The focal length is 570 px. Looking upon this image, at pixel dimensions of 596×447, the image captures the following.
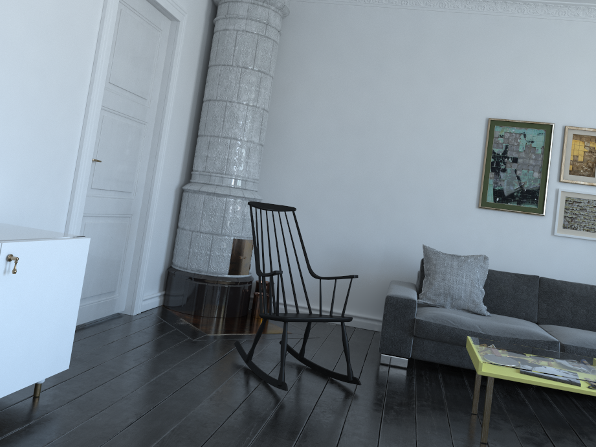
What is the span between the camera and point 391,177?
17.1ft

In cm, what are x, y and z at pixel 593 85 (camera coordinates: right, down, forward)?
(260, -120, 486)

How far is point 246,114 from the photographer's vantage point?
4.89m

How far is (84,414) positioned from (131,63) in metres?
2.43

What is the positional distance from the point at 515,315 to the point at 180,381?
274 cm

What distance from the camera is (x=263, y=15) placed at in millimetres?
4868

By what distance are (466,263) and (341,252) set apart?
121 cm

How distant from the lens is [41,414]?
2.53m

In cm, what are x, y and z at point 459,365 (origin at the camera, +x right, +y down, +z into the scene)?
(110, 96, 399)

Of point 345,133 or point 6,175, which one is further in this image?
point 345,133

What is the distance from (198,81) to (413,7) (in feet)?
6.93

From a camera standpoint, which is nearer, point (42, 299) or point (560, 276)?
point (42, 299)

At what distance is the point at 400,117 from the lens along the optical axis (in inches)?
204

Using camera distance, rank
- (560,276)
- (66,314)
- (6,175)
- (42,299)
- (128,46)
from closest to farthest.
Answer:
(42,299) < (66,314) < (6,175) < (128,46) < (560,276)

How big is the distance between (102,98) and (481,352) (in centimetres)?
825

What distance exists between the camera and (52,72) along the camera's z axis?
10.2 feet

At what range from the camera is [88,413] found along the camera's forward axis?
2602mm

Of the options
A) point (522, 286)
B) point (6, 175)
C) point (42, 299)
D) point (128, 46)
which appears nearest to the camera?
point (42, 299)

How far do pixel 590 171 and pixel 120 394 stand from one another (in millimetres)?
4135

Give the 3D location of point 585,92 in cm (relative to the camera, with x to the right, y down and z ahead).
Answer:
(253, -114, 487)

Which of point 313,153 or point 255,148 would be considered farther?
point 313,153

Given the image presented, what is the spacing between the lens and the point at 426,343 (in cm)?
403

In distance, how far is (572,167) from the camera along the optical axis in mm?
4902
